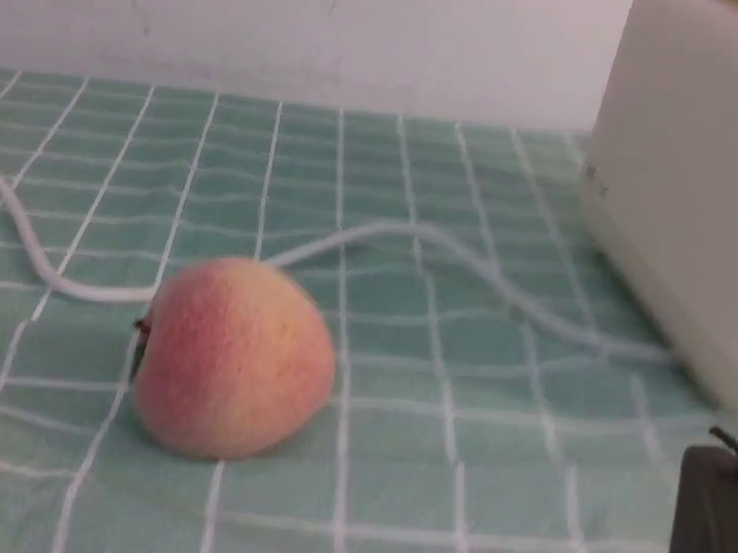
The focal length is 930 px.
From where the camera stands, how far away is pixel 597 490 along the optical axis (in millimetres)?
386

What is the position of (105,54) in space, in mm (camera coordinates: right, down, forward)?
(-200, -170, 728)

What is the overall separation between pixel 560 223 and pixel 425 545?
0.323 metres

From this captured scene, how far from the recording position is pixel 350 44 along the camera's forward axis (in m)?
0.738

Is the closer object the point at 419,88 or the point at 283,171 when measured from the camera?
the point at 283,171

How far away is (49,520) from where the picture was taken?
1.059 ft

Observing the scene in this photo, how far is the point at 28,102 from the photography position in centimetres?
67.2

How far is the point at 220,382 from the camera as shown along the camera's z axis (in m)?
0.342

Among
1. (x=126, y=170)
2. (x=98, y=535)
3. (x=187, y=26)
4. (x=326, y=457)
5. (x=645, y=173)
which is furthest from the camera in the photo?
(x=187, y=26)

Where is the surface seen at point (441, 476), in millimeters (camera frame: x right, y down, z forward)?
(30, 82, 380)

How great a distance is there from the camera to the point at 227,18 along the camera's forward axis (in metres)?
0.721

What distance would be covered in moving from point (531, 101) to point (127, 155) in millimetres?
341

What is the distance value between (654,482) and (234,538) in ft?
0.598

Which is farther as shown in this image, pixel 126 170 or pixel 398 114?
pixel 398 114

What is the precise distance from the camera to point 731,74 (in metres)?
0.442

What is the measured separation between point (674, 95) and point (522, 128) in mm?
301

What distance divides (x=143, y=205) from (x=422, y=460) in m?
0.253

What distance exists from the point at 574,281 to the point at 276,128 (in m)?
0.269

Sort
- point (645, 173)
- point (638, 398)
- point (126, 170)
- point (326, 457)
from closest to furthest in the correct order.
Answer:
point (326, 457) < point (638, 398) < point (645, 173) < point (126, 170)

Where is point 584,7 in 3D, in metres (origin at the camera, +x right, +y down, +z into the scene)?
(0.172, -0.215, 0.738)

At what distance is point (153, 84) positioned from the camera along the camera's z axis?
74.0 cm

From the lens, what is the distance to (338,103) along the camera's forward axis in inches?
30.03

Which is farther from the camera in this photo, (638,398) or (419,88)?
(419,88)
